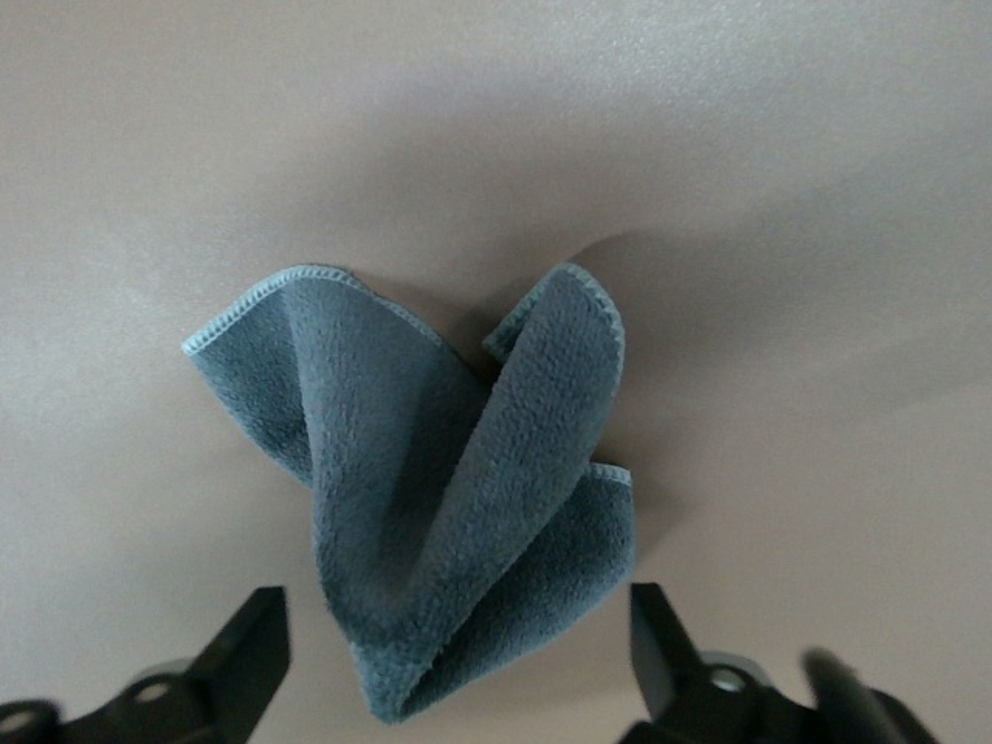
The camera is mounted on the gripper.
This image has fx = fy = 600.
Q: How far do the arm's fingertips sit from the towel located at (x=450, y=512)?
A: 0.024 m
